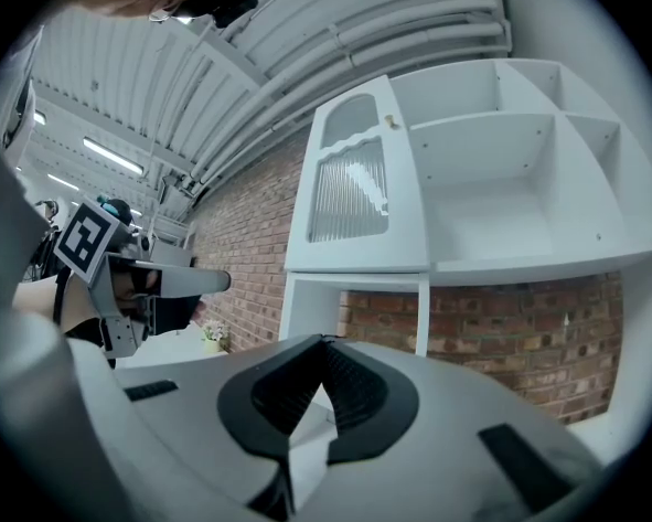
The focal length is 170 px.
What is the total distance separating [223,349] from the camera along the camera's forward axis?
0.960 metres

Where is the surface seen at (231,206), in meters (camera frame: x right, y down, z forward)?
(-0.977, -0.549, 1.515)

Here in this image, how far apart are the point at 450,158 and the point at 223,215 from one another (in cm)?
191.2

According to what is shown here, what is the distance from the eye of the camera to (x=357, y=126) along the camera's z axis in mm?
384

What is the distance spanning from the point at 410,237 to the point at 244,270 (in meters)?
1.084

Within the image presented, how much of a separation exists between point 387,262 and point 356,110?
0.508 m

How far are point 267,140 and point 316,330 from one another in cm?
178.5

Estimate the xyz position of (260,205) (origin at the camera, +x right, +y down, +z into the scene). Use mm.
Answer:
(-492, -414, 1162)

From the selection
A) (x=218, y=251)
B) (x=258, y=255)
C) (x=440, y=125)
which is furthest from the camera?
(x=218, y=251)

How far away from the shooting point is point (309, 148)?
45.6 centimetres

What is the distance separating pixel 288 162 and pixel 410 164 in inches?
44.02

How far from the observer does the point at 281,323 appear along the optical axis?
36.8 cm

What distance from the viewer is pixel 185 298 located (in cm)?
16.1

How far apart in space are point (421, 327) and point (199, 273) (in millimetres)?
295

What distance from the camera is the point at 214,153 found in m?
1.857

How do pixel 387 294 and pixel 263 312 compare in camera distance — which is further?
pixel 263 312

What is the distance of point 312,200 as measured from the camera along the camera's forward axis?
15.35 inches

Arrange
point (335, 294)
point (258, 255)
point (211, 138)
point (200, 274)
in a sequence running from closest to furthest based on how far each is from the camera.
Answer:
point (200, 274) < point (335, 294) < point (258, 255) < point (211, 138)

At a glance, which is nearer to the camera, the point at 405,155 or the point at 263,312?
the point at 405,155

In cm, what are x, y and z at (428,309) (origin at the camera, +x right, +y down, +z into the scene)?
(15.0, 7.3, 21.9)

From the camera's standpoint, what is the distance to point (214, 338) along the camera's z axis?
2.884 ft

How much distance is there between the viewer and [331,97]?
0.878 meters

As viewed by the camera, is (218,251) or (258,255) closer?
(258,255)
